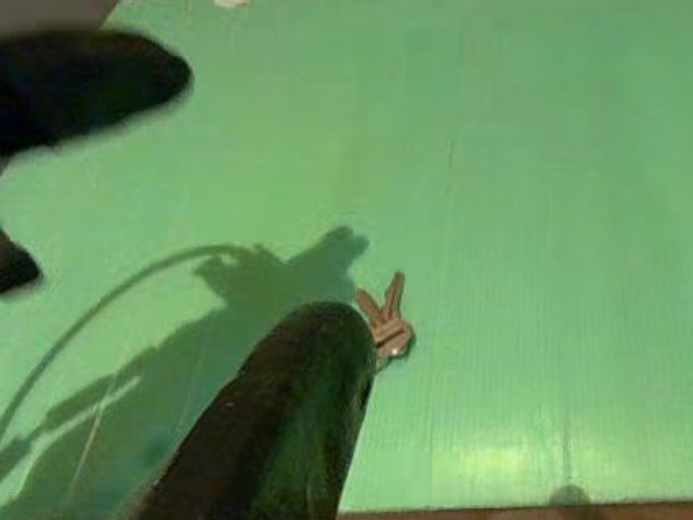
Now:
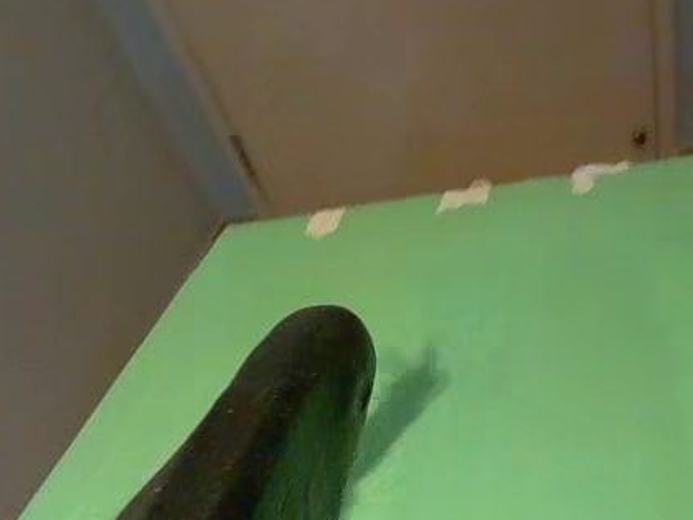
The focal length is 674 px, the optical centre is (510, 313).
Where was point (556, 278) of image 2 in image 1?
[509, 47]
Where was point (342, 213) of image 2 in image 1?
out of view
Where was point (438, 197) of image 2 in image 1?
out of view
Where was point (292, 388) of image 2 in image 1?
on the gripper
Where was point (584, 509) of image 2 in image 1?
[535, 301]
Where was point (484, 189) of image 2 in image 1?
out of view
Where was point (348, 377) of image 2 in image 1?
on the gripper
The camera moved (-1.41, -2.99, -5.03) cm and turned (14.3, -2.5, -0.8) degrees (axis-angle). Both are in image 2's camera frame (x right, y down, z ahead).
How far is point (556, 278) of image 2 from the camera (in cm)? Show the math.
Same point in image 1: (509, 47)
Lens distortion: small
With the camera's turn undone = (509, 47) rotated by (-14.3, 2.5, 0.8) degrees = (540, 227)
Disparity in y = 227 - 278 = -51 px
Pixels from centre = 227 - 313 = -86 px
Depth = (focal length × move down - pixels from centre × move ahead) / disparity = (674 × (-2.99) - (-86) × (-5.03)) / (-51) = (-2015.26 - 432.58) / (-51) = -2447.84 / (-51) = 48.0 cm
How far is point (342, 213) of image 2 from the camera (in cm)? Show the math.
Same point in image 1: out of view, so can't triangulate
Depth by eye ≈ 63.6 cm
